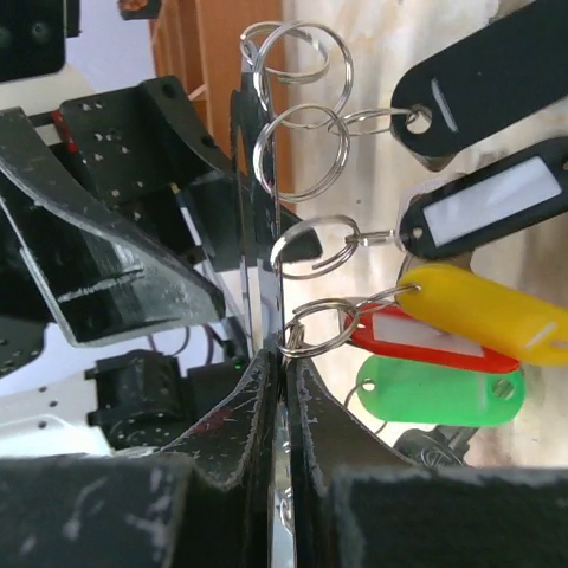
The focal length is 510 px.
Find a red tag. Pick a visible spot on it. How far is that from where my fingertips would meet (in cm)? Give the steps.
Where the fingertips would meet: pixel (285, 358), depth ≈ 14.9 cm
Red tag: pixel (392, 334), depth ≈ 12.9 cm
Forward = object depth - fingertip depth = 12.9 - 14.9 = -2.0 cm
Right of the fingertips ≈ 2.7 cm
Down from the fingertips ≈ -0.9 cm
Straight-line distance = √(forward² + right² + down²) = √((-2.0)² + 2.7² + (-0.9)²) = 3.5 cm
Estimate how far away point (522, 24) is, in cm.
11.6
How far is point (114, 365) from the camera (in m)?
0.480
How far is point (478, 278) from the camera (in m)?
0.126
